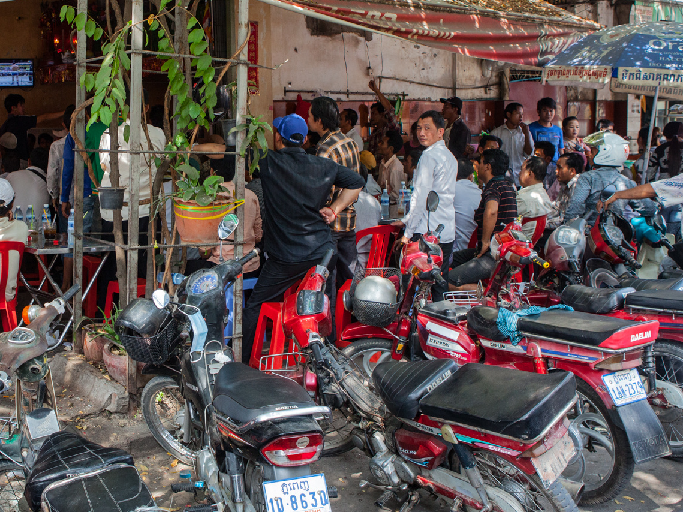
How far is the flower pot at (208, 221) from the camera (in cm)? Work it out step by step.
Edge pixels: (173, 205), (243, 202)
Real size ≈ 40.0 cm
Apparent size = √((243 - 173)² + (205 - 202)²) = 70 px
Focal length ≈ 680 px
Depth = focal length · real size / apparent size = 680 · 40.0 / 70 = 388.6 cm
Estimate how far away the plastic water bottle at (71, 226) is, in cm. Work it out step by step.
Edge pixels: (71, 208), (70, 248)
Real size ≈ 30.7 cm
Apparent size = √((71 - 70)² + (248 - 208)²) = 40 px
Depth = focal length · real size / apparent size = 680 · 30.7 / 40 = 521.9 cm
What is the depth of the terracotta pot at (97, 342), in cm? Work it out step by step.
Edge pixels: (95, 331), (96, 362)
Real size ≈ 20.4 cm
Apparent size = √((96 - 95)² + (362 - 331)²) = 31 px
Depth = focal length · real size / apparent size = 680 · 20.4 / 31 = 447.5 cm
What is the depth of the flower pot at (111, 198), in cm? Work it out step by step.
Edge pixels: (98, 190), (125, 190)
Real size ≈ 16.1 cm
Apparent size = 125 - 98 = 27 px
Depth = focal length · real size / apparent size = 680 · 16.1 / 27 = 405.5 cm
